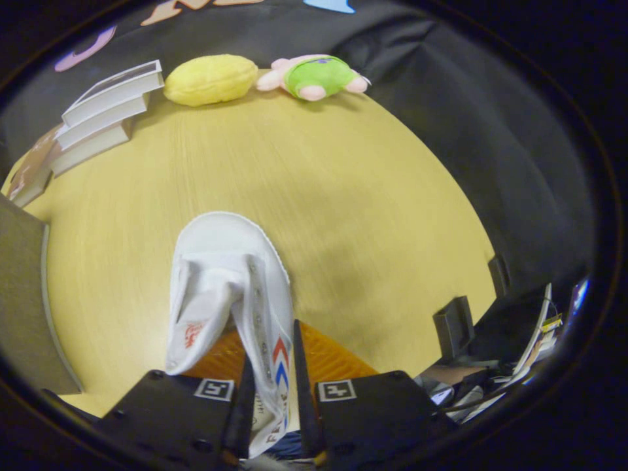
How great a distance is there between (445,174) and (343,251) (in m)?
0.280

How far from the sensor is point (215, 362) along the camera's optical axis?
0.077m

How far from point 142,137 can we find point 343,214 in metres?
0.334

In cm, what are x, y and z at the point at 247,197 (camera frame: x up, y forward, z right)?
(4.6, 21.6, -6.9)

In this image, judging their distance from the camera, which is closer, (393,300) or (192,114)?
(393,300)

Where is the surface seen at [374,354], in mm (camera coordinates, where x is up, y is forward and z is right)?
(-135, 177, 65)

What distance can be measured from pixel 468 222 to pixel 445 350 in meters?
0.227

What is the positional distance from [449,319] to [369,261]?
129 mm

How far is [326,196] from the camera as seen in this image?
238 mm

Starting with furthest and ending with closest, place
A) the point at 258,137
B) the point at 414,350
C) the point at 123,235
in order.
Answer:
the point at 258,137
the point at 414,350
the point at 123,235

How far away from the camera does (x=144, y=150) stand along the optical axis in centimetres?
21.4

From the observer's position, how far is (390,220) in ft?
0.807

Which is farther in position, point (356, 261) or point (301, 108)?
point (301, 108)

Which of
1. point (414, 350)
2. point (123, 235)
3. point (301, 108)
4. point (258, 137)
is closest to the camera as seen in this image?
point (123, 235)

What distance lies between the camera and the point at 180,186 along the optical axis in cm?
20.4

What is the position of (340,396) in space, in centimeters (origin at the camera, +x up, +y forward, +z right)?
(-6.7, 5.7, 1.3)

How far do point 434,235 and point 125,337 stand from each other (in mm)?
384

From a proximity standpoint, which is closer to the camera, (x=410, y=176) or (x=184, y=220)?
(x=184, y=220)

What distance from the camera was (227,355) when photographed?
0.085 meters

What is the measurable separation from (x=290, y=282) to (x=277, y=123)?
10.40 inches

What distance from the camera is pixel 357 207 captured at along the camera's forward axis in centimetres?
24.2

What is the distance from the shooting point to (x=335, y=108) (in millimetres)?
336

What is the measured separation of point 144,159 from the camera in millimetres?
208
